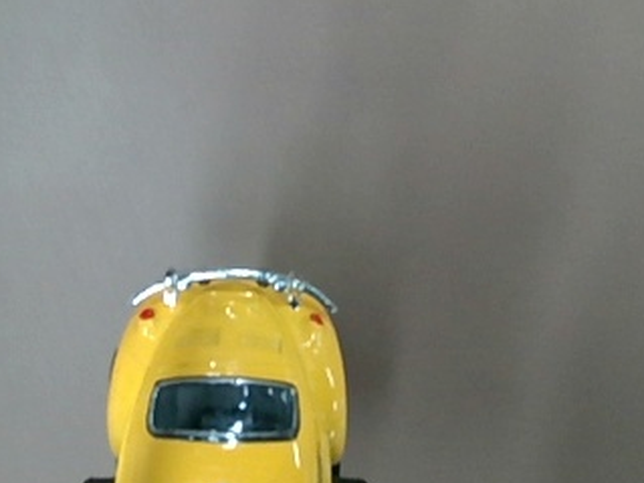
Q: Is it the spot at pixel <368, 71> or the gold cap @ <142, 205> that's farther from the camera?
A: I can't answer that: there isn't a gold cap in the photo.
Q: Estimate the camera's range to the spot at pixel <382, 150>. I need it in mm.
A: Around 317 mm.
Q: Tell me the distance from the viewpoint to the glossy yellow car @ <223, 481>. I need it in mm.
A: Around 131 mm.
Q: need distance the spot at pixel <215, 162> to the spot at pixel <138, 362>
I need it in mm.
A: Around 164 mm.
